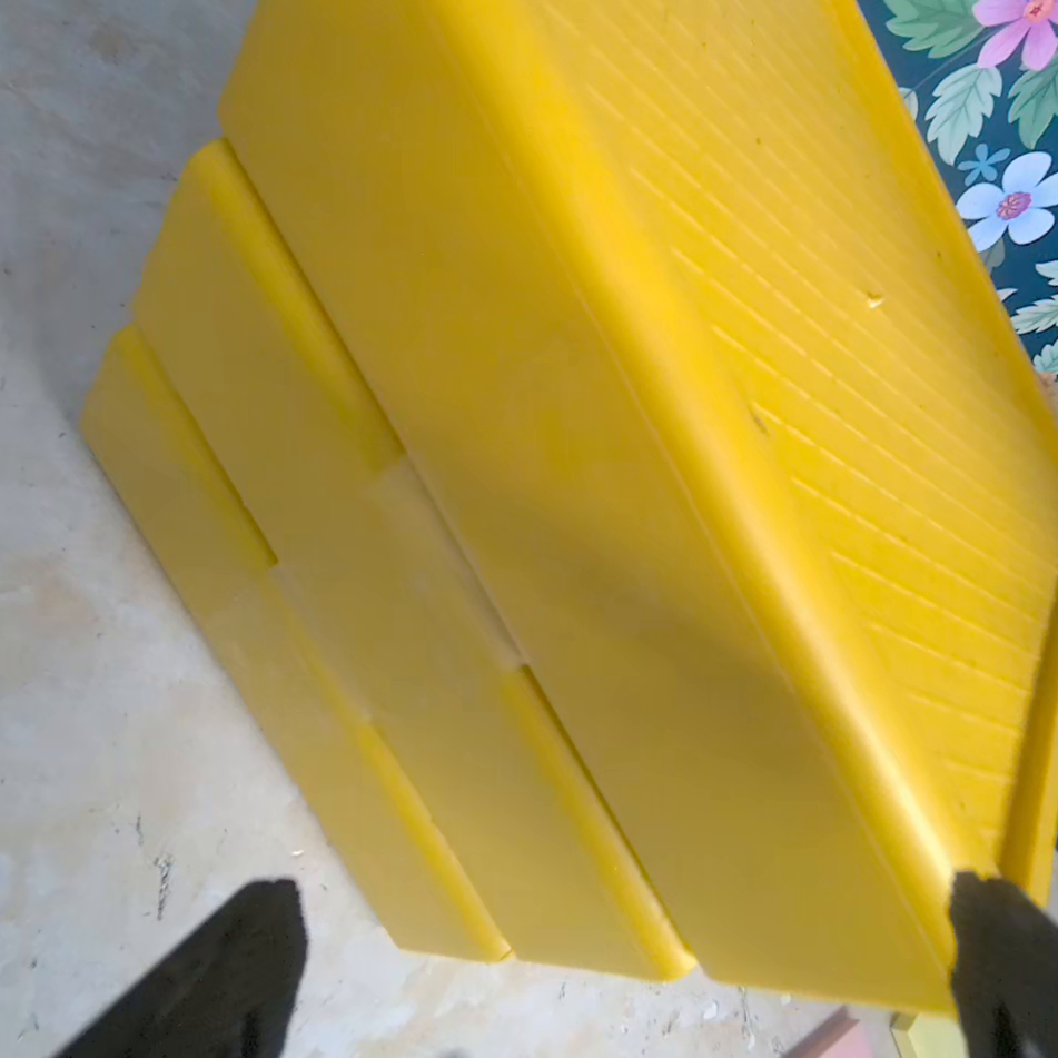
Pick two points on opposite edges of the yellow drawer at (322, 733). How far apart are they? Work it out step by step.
Physical size ≈ 19.5 cm
Endpoints: (101, 367), (456, 955)
Size in pixels = √((456 − 101)² + (955 − 367)²) = 687 px
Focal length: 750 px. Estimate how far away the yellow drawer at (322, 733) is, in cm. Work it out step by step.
Depth = focal length × physical size / size in pixels = 750 × 19.5 / 687 = 21.3 cm
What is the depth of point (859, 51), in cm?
22.9
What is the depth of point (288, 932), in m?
0.091
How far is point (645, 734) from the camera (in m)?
0.139
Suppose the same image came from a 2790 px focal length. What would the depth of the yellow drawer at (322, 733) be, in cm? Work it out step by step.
Depth = focal length × physical size / size in pixels = 2790 × 19.5 / 687 = 79.2 cm
